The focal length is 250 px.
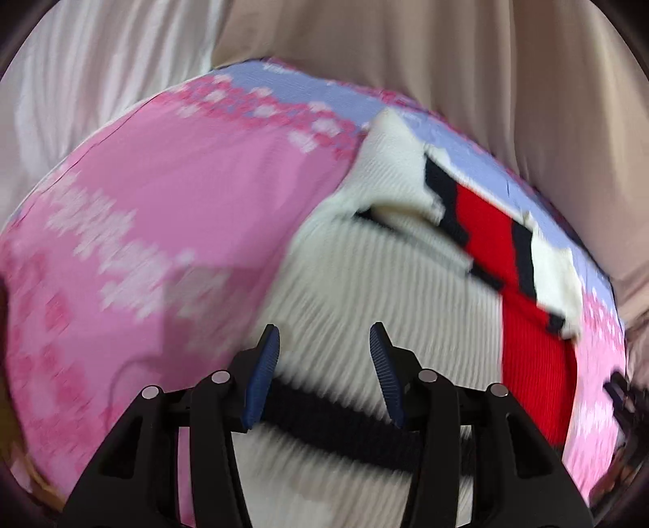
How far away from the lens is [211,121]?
26.7 centimetres

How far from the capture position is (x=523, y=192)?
0.44 m

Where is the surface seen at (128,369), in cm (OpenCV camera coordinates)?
(-13.1, 7.0, 12.1)

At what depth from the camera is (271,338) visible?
10.6cm

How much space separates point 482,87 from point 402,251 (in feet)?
1.58

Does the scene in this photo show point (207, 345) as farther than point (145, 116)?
No

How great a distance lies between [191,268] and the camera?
0.557ft

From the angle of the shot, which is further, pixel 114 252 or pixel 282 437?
pixel 114 252

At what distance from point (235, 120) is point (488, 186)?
0.42 metres

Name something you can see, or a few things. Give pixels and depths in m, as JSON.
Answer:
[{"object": "pink flowered bedspread", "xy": [162, 228], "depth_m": 0.179}, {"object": "small knitted sweater", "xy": [385, 284], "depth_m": 0.195}]

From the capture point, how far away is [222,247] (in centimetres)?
18.5

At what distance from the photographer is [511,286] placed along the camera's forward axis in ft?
0.75

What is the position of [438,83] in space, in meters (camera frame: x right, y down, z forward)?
(0.263, -0.413, 0.411)

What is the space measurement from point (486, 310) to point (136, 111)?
542mm

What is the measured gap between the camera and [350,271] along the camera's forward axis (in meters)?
0.19

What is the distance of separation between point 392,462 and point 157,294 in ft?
0.67

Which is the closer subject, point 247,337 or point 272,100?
point 247,337

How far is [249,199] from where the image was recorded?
0.21m
